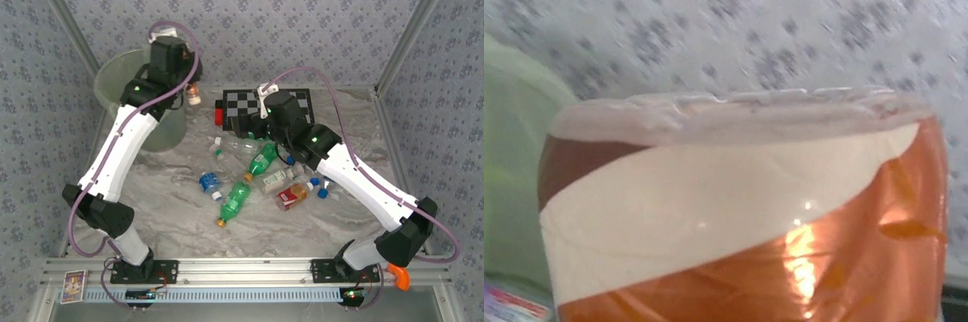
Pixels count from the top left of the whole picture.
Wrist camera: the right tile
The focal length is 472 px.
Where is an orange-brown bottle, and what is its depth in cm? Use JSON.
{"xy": [749, 291], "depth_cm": 5.7}
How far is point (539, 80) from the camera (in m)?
0.28
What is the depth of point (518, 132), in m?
0.30
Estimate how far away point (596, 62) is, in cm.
44.3
